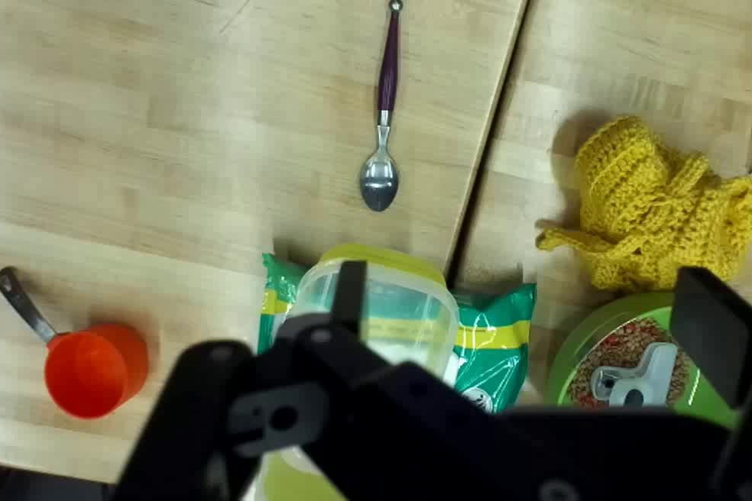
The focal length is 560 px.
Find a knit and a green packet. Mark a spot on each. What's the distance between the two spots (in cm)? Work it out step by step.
Knit: at (670, 217), depth ≈ 42.2 cm
Green packet: at (494, 316), depth ≈ 46.7 cm
Offset in the image plane ≈ 15.1 cm
Depth offset = 46.7 − 42.2 = 4.5 cm
Distance = √(offset in the image plane² + depth offset²) = √(15.1² + 4.5²) = 15.8 cm
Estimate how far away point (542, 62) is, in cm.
46.5
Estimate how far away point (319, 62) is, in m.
0.450
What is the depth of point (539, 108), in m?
0.474
